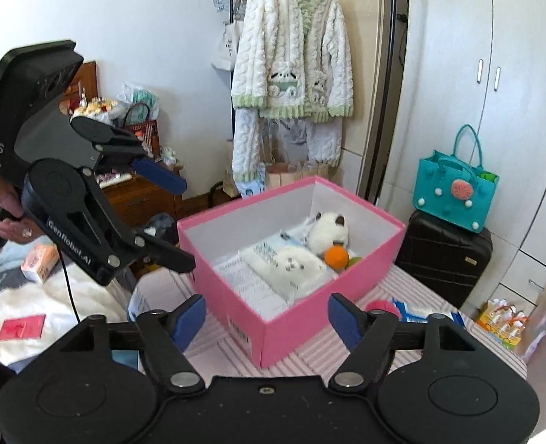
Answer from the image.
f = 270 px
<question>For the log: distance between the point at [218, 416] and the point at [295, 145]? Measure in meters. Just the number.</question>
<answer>1.624</answer>
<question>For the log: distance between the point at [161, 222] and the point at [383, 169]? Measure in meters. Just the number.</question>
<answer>1.060</answer>
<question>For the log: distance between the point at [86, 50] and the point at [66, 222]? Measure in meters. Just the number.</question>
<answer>1.419</answer>
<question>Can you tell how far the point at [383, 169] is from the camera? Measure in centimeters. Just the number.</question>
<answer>123.2</answer>
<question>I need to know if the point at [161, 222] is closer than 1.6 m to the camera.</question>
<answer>yep</answer>
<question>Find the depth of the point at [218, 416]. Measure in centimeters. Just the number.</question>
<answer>4.3</answer>
